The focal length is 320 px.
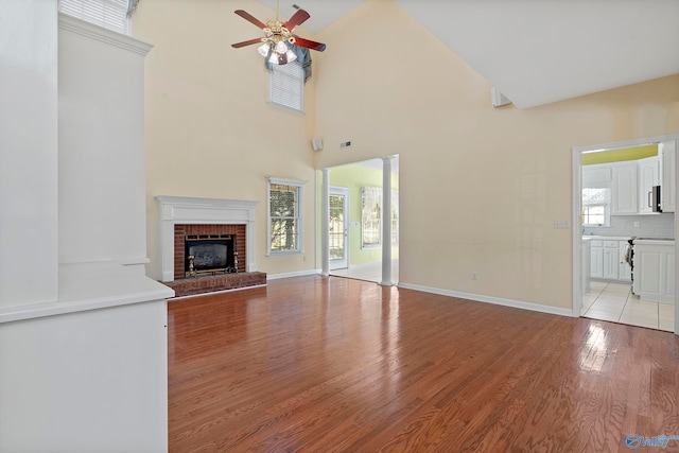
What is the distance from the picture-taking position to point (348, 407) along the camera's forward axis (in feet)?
6.64

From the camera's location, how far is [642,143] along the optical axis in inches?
140

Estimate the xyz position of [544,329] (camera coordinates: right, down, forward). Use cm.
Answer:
(225, 113, 353)

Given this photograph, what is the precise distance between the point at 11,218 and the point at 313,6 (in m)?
7.14

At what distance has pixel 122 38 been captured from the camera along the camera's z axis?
6.59 feet

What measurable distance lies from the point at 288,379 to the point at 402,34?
5801mm

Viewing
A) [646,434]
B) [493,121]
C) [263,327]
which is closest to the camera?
[646,434]

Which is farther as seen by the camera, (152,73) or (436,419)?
(152,73)

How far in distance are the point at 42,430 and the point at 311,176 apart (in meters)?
6.55

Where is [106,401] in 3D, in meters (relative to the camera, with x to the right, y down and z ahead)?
(-0.88, 0.66, 1.21)

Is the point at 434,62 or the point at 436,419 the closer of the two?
the point at 436,419

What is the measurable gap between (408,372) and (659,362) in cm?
216

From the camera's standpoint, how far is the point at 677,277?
136 inches

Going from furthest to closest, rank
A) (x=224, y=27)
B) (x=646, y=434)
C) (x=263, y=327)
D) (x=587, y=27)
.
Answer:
(x=224, y=27) > (x=263, y=327) > (x=587, y=27) > (x=646, y=434)

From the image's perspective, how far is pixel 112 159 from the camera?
2068 mm

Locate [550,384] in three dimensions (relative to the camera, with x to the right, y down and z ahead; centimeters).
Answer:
(152, 114, 232)

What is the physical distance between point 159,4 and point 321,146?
3692mm

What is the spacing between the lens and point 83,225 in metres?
1.95

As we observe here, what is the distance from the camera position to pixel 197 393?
2.20m

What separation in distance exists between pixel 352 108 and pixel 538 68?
3.90 m

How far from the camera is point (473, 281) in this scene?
489cm

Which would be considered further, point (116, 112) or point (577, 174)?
point (577, 174)

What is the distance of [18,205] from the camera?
1089mm
